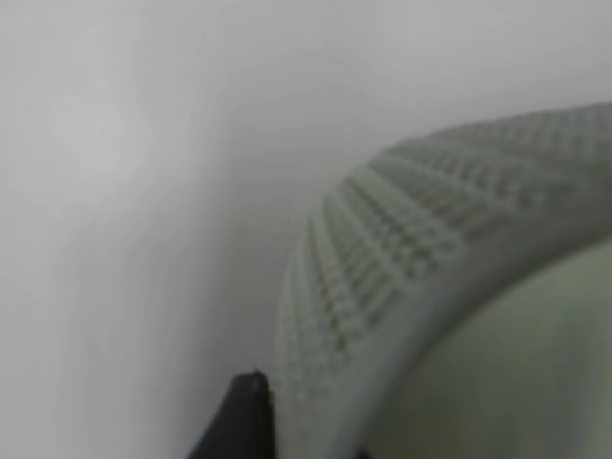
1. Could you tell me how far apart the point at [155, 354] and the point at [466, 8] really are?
Roughly 162 mm in a straight line.
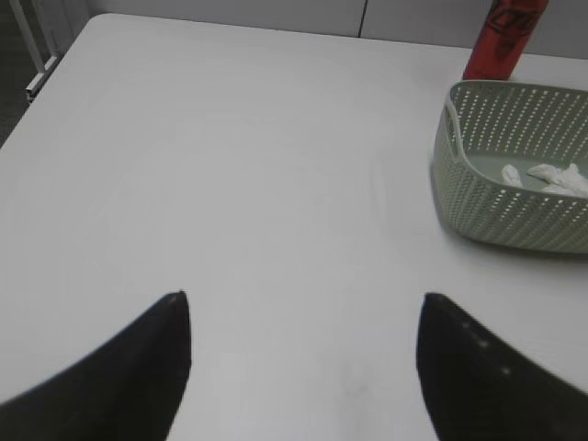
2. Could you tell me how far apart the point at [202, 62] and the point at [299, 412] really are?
Roughly 455 mm in a straight line.
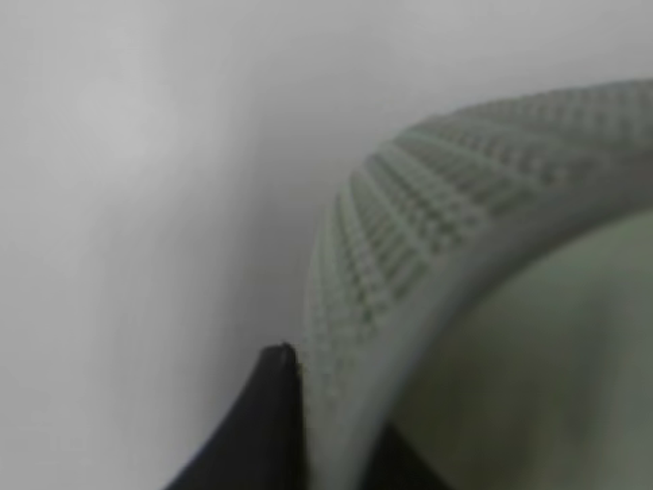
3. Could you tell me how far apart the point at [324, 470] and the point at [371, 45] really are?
Roughly 172 mm in a straight line.
